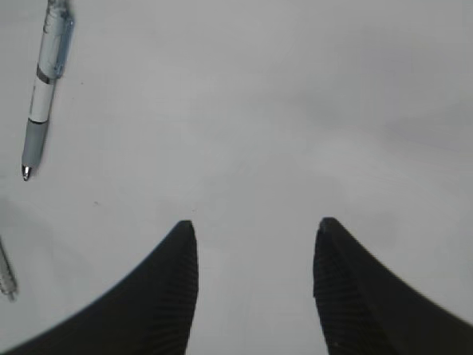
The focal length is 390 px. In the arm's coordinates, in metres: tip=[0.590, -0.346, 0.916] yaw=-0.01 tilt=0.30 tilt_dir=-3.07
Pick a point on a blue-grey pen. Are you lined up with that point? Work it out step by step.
Blue-grey pen: at (52, 53)
Where the gripper would land: (312, 104)
Error right in the picture: about -0.167 m
Error up in the picture: about 0.019 m
Picture right, in the arm's axes = (cos(yaw), sin(yaw)) = (cos(-0.01), sin(-0.01)) = (1.000, -0.010)
Picture up, in the arm's axes = (-sin(yaw), cos(yaw)) = (0.010, 1.000)
Move = error right * picture right + error up * picture up = -0.167 * (1.000, -0.010) + 0.019 * (0.010, 1.000) = (-0.167, 0.021) m
Goal = tip + move = (0.590, -0.346) + (-0.167, 0.021) = (0.423, -0.325) m
Distance to move = sqrt((-0.167)^2 + 0.021^2) = 0.168 m
Lined up (within 0.02 m)? 0.168 >= 0.02, so no
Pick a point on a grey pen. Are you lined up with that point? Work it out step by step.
Grey pen: at (8, 282)
Where the gripper would land: (312, 104)
Error right in the picture: about -0.256 m
Error up in the picture: about -0.187 m
Picture right, in the arm's axes = (cos(yaw), sin(yaw)) = (cos(-0.01), sin(-0.01)) = (1.000, -0.010)
Picture up, in the arm's axes = (-sin(yaw), cos(yaw)) = (0.010, 1.000)
Move = error right * picture right + error up * picture up = -0.256 * (1.000, -0.010) + (-0.187) * (0.010, 1.000) = (-0.258, -0.184) m
Goal = tip + move = (0.590, -0.346) + (-0.258, -0.184) = (0.332, -0.530) m
Distance to move = sqrt((-0.258)^2 + (-0.184)^2) = 0.317 m
Lined up (within 0.02 m)? 0.317 >= 0.02, so no
